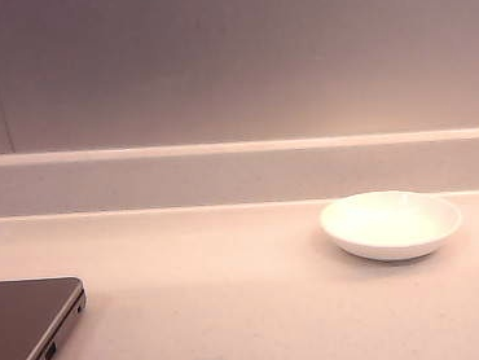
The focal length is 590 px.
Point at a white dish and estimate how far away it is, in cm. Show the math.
Position in the image: (376, 224)
Edges: (321, 225), (458, 225)
Apparent size = 458 - 321 = 137 px
Physical size ≈ 9.8 cm
Distance = focal length · physical size / apparent size = 590 · 9.8 / 137 = 42.2 cm
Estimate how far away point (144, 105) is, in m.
0.498
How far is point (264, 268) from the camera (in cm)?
41.2
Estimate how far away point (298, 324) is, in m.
0.345
